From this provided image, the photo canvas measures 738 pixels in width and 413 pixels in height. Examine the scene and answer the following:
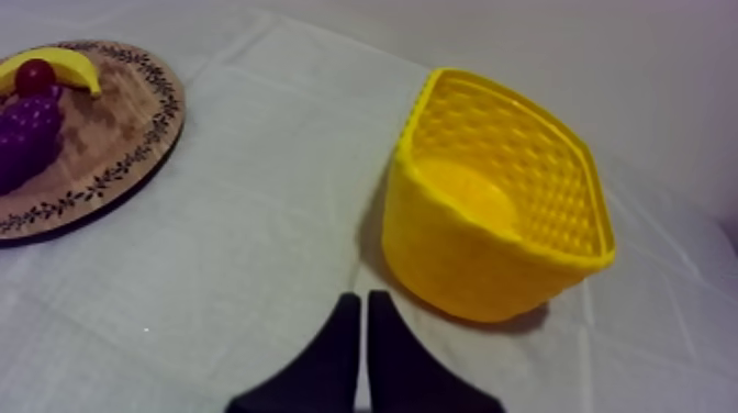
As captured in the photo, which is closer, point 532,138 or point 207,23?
point 532,138

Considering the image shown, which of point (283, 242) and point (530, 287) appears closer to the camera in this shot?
point (530, 287)

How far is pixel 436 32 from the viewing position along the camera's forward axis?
610 millimetres

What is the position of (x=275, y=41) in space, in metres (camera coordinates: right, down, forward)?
(-0.151, -0.238, 0.565)

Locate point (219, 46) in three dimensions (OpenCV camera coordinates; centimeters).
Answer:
(-21.7, -21.7, 51.6)

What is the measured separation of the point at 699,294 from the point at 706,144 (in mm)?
297

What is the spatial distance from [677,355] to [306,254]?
1.337 feet

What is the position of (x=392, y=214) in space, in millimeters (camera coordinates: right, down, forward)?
(8, 5, 295)

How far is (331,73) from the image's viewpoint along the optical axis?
0.540 m

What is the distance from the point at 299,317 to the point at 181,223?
0.122 meters

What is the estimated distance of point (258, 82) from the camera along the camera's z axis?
477 mm

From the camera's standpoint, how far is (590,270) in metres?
0.261

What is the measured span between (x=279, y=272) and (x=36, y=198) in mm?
218

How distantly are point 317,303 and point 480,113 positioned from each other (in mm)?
255

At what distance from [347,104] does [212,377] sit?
0.348m

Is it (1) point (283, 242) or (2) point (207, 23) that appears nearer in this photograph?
(1) point (283, 242)

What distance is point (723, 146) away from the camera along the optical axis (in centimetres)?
57.7

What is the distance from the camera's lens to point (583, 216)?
345 mm

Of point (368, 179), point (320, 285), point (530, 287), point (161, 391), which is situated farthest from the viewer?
point (368, 179)

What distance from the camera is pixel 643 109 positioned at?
588 mm

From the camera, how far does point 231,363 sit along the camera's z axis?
0.828 feet

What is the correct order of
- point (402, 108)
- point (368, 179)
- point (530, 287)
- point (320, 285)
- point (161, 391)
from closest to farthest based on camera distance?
point (161, 391), point (530, 287), point (320, 285), point (368, 179), point (402, 108)

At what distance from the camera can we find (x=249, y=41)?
546 millimetres
